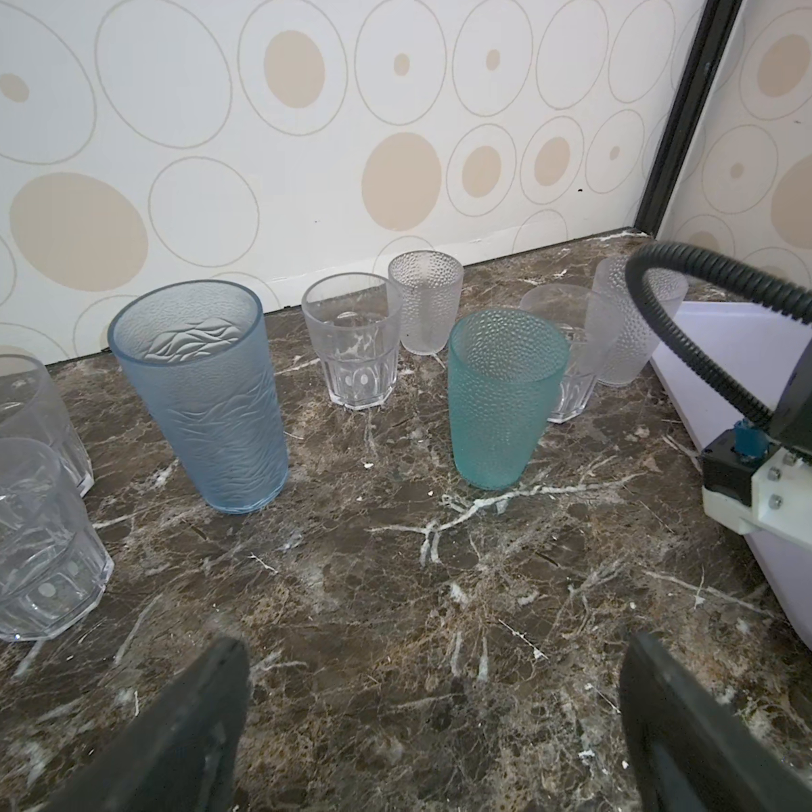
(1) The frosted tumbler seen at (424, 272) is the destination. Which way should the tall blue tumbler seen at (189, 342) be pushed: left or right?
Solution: right
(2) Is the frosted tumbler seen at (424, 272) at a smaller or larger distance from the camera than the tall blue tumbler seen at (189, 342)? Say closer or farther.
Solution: farther
